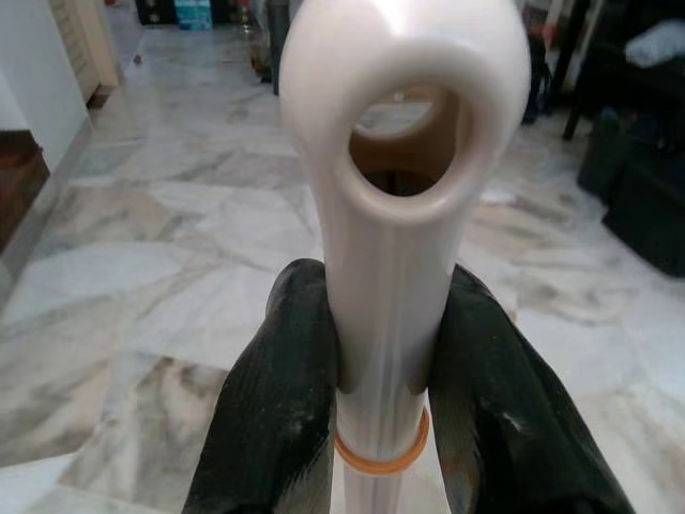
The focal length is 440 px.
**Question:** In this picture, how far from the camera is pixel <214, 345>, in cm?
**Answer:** I'd estimate 104.0 cm.

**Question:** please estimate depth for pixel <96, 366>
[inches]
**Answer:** Somewhere near 38.6 in.

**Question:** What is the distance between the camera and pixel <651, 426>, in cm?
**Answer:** It's roughly 92.5 cm from the lens.

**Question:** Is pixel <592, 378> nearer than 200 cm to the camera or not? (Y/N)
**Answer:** Y

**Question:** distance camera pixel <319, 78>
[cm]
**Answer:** Approximately 7.3 cm.

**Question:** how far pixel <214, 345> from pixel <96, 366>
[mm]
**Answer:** It's about 258 mm.

